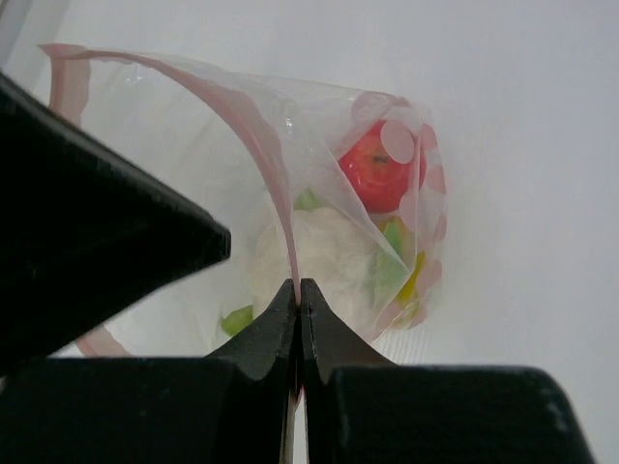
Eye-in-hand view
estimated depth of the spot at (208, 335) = 348 mm
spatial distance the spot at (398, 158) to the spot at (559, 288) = 195 mm
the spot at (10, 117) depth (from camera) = 75 mm
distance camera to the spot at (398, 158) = 347 mm
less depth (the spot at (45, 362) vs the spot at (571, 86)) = The spot at (45, 362)
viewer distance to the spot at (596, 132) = 386 mm
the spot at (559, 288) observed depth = 353 mm
